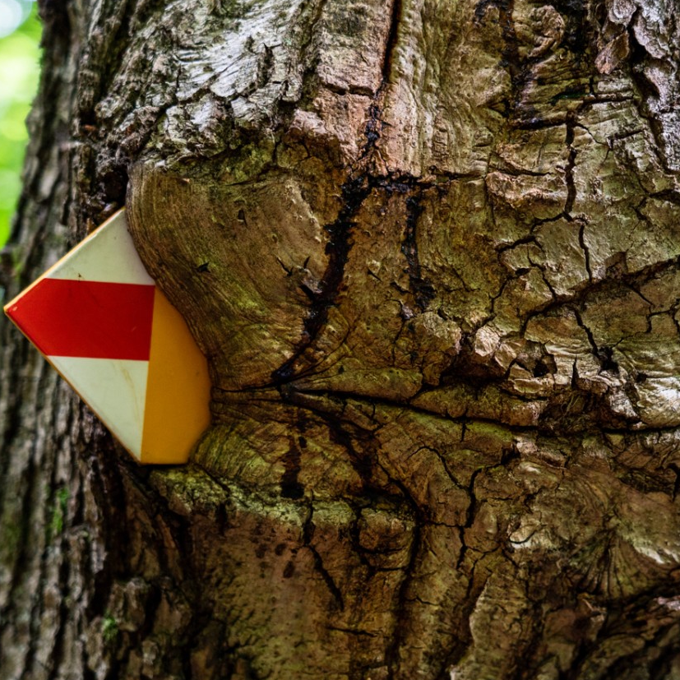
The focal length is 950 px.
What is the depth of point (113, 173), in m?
0.38
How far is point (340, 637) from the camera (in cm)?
40.0
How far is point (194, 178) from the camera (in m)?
0.36
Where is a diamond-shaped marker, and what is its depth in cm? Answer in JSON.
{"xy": [120, 345], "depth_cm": 38.8}
